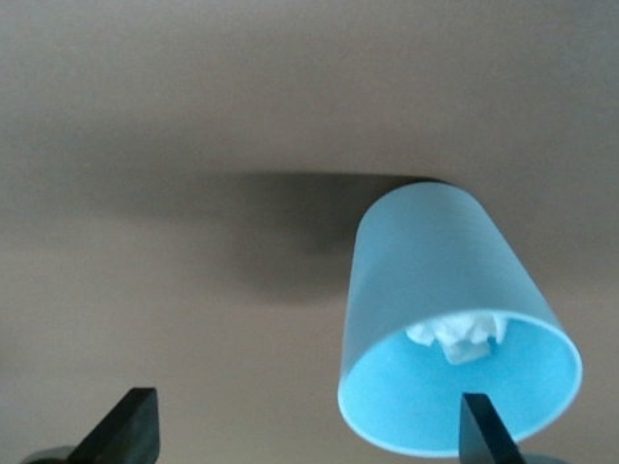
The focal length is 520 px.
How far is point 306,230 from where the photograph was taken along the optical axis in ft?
0.732

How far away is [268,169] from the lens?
0.673 ft

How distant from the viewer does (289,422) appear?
31.3cm

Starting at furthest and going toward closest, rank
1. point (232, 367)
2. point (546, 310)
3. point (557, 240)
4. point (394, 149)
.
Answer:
point (232, 367) → point (557, 240) → point (394, 149) → point (546, 310)

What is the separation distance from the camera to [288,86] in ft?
0.602

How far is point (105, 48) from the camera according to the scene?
17.7 cm

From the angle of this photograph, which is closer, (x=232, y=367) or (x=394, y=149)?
(x=394, y=149)

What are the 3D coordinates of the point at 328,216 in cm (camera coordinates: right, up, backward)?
(0.8, 0.7, -21.9)

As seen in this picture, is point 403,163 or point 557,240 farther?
point 557,240

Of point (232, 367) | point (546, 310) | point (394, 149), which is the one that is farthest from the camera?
point (232, 367)

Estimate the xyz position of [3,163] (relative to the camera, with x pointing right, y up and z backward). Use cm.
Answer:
(-11.9, 2.7, -20.6)

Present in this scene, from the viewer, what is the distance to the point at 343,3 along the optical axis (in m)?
0.165

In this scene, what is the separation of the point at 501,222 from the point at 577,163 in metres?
0.039

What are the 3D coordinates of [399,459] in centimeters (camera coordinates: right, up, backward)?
(6.0, -15.1, -34.0)

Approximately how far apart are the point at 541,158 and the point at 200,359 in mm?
196

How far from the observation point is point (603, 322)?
25.6 cm

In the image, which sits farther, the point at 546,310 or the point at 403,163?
the point at 403,163

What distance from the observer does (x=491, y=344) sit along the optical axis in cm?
19.5

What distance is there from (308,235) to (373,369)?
0.065 meters

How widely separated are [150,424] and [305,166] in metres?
0.107

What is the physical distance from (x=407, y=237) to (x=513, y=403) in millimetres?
72

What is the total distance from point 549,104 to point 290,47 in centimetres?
9.7

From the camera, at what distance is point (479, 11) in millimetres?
165
